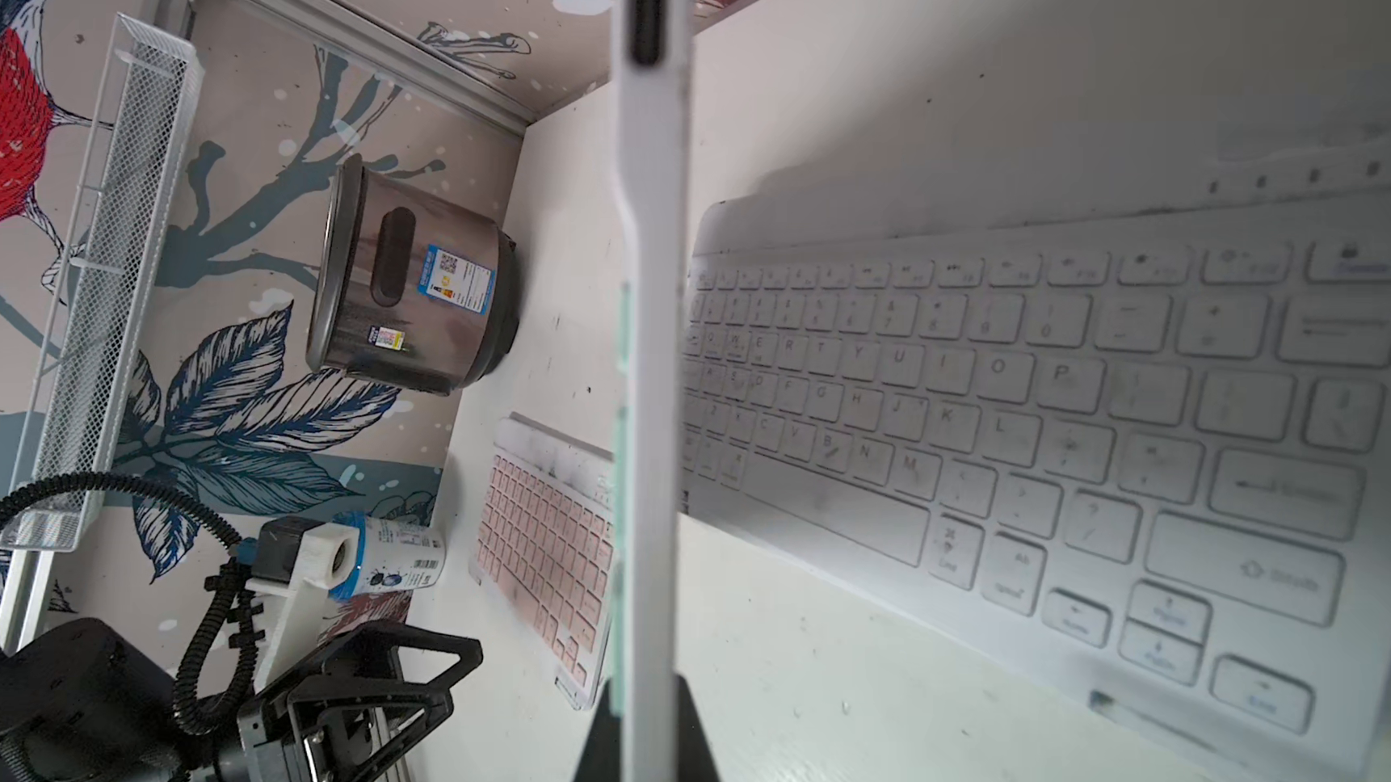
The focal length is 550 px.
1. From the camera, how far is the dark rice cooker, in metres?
0.512 meters
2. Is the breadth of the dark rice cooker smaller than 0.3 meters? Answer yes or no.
Yes
